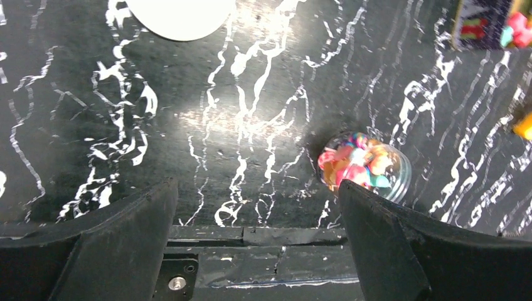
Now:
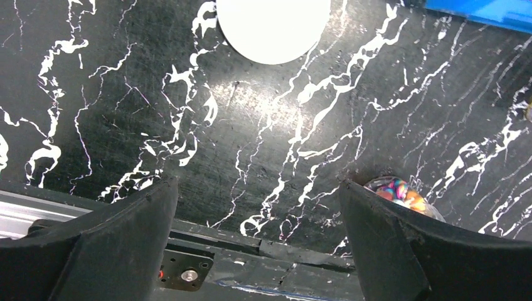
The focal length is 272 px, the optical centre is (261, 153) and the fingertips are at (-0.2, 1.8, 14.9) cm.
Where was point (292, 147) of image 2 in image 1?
[241, 121]
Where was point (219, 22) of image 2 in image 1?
[131, 11]
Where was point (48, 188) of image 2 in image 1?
[0, 220]
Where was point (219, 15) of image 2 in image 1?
[128, 3]
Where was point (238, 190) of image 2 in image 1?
[201, 178]
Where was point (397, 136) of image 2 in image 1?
[340, 89]
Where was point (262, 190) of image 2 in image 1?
[226, 174]
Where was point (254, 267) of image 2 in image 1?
[243, 260]
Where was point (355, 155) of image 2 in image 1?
[306, 117]
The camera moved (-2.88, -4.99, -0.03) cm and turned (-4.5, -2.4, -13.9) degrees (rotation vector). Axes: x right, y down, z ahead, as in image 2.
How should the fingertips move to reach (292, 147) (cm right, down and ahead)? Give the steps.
Same point in image 1: (241, 121)
Lens distortion: small
Corrected for the turn = (241, 121) rotated by (4.5, 2.4, 13.9) degrees = (263, 97)
Disparity in y = 97 − 147 = -50 px
Pixels from centre = 97 − 153 = -56 px
Depth = (focal length × move down − pixels from centre × move ahead) ÷ disparity = (272 × (-4.99) − (-56) × (-0.03)) ÷ (-50) = (-1357.28 − 1.68) ÷ (-50) = -1358.96 ÷ (-50) = 27.2 cm
Right of the camera = (x − centre x) × depth ÷ focal length = (292 − 261) × 27.2 ÷ 272 = 3.1 cm
Down from the camera = (y − centre y) × depth ÷ focal length = (147 − 153) × 27.2 ÷ 272 = -0.6 cm
From the fingertips = (right, down, depth) − fingertips = (3.1, -0.6, 27.2) − (-0.2, 1.8, 14.9) = (3.3, -2.4, 12.3) cm
Would the fingertips close on that exact spot? no
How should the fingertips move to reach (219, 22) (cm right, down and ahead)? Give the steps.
Same point in image 1: (131, 11)
Lens distortion: small
Corrected for the turn = (131, 11) rotated by (4.5, 2.4, 13.9) degrees = (180, -42)
Disparity in y = -42 − 22 = -64 px
Pixels from centre = -42 − 153 = -195 px
Depth = (focal length × move down − pixels from centre × move ahead) ÷ disparity = (272 × (-4.99) − (-195) × (-0.03)) ÷ (-64) = (-1357.28 − 5.85) ÷ (-64) = -1363.13 ÷ (-64) = 21.3 cm
Right of the camera = (x − centre x) × depth ÷ focal length = (219 − 261) × 21.3 ÷ 272 = -3.3 cm
Down from the camera = (y − centre y) × depth ÷ focal length = (22 − 153) × 21.3 ÷ 272 = -10.3 cm
From the fingertips = (right, down, depth) − fingertips = (-3.3, -10.3, 21.3) − (-0.2, 1.8, 14.9) = (-3.1, -12.1, 6.4) cm
Would the fingertips close on that exact spot? no
